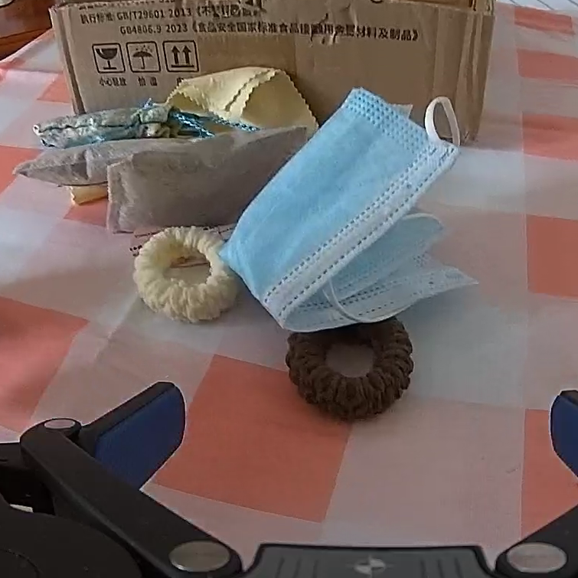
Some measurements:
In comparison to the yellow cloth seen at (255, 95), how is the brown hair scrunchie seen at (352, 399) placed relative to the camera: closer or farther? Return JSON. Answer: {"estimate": "closer"}
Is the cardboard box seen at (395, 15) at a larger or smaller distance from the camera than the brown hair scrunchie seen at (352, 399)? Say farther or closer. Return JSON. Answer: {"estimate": "farther"}
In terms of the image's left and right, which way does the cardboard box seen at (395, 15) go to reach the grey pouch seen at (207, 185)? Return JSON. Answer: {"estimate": "left"}
